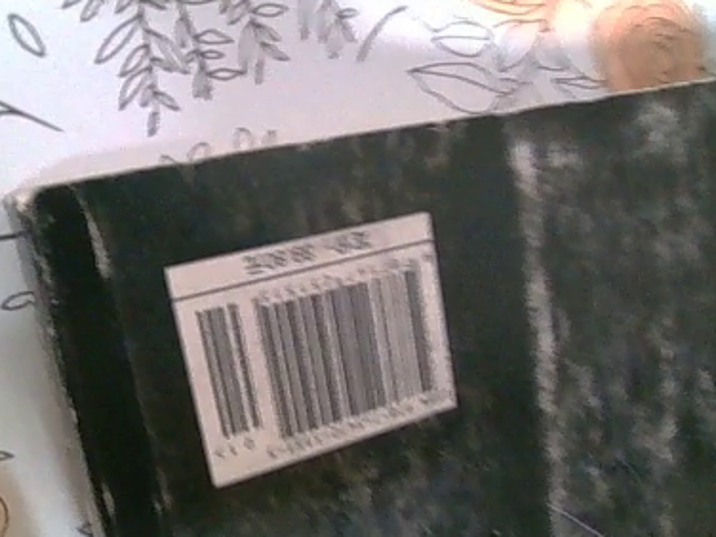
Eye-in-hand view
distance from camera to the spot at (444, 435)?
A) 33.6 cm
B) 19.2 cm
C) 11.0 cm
C)
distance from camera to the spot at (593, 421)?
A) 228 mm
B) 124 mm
B)
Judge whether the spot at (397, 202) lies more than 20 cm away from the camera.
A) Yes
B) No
B)
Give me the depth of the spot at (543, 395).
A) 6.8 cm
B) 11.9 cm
B)
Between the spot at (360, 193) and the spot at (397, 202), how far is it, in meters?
0.006 m
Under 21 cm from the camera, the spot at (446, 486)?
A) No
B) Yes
B)
